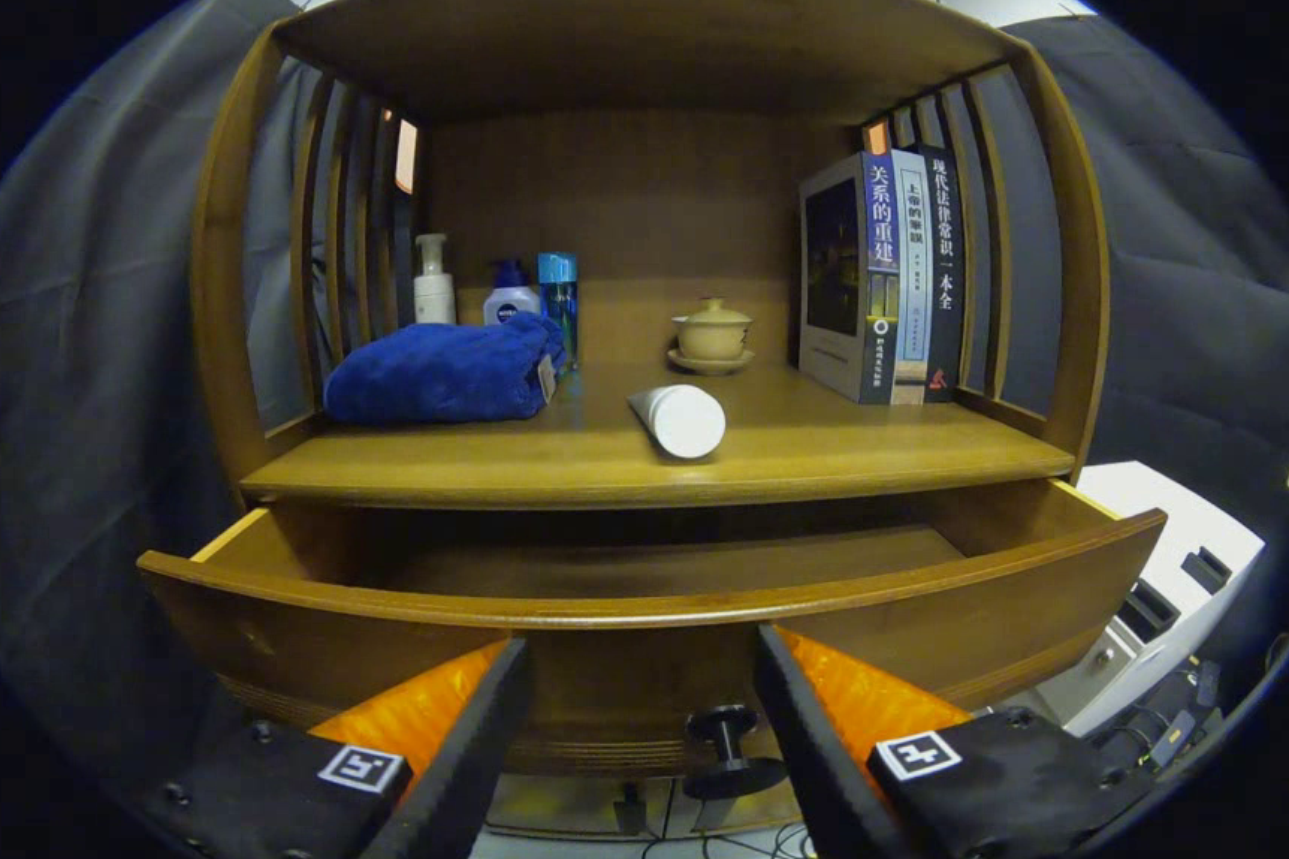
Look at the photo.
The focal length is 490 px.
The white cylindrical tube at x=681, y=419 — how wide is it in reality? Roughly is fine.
4 cm

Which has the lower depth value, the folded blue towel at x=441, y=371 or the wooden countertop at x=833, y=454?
the wooden countertop

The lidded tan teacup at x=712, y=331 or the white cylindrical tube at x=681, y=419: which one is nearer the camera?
the white cylindrical tube

